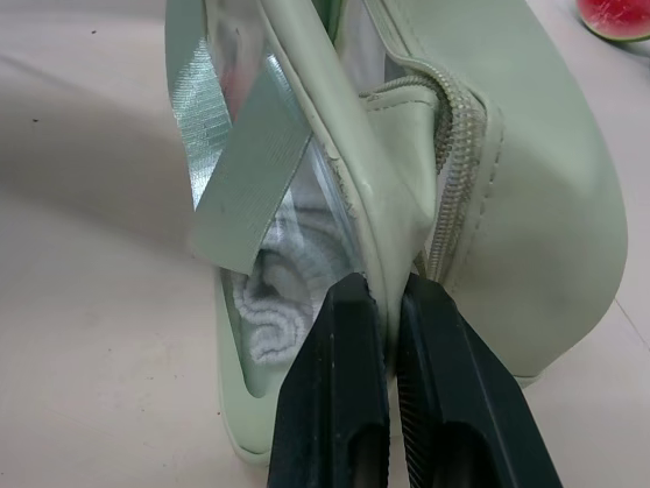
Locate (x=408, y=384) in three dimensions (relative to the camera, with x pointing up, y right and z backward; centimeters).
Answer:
(-2.2, 1.3, -7.2)

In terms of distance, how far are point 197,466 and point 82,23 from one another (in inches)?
11.52

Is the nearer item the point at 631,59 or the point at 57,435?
the point at 57,435

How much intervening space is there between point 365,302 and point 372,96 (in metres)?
0.046

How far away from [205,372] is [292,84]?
13.0cm

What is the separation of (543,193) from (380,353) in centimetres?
6.3

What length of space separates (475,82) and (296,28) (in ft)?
0.139

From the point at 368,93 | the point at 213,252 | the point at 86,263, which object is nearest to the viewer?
the point at 368,93

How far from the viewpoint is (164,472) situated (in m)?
0.158

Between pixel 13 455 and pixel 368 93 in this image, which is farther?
pixel 13 455

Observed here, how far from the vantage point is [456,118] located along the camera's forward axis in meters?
0.089

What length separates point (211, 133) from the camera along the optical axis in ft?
0.586

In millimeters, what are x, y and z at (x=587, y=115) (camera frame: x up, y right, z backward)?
(32, 66, -112)

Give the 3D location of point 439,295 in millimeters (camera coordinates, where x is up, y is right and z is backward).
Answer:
(-9, 20, -78)

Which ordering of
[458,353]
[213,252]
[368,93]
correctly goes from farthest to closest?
[213,252]
[368,93]
[458,353]

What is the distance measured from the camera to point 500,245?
10.8 cm

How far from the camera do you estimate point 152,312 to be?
7.60 inches

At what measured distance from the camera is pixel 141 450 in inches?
6.36

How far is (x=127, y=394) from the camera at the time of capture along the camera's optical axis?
172 mm

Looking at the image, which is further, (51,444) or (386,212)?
(51,444)

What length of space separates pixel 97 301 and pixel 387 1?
0.531 feet

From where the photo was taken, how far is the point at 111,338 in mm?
184

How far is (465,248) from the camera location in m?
0.102
